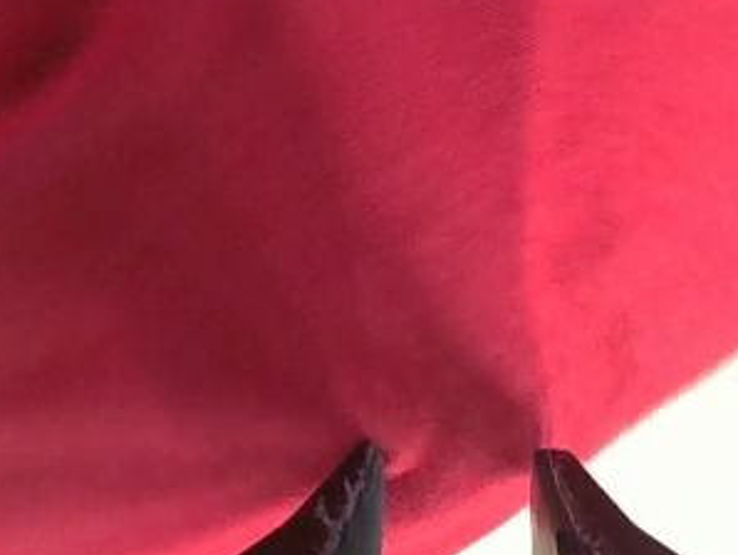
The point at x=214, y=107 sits 11.6 centimeters from the camera.
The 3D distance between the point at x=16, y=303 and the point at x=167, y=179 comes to 2.6 centimeters.
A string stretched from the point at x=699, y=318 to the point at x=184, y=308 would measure 8.0 centimeters.
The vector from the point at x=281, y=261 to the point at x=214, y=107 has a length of 2.3 centimeters.
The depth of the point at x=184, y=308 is 13.3 centimeters.
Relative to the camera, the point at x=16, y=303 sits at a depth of 12.8 centimeters.
